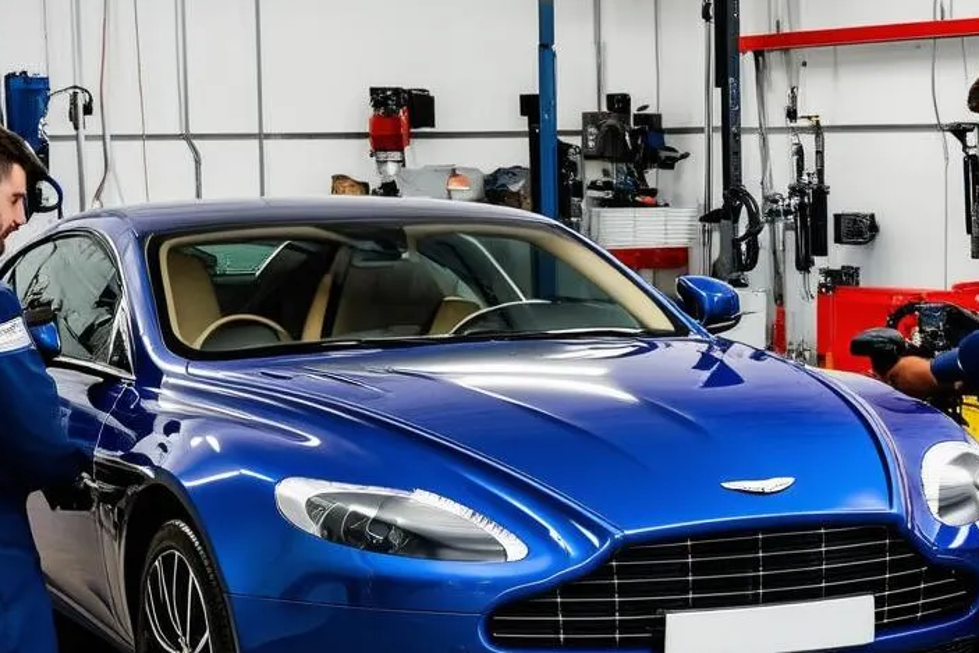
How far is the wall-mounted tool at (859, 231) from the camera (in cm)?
1310.9
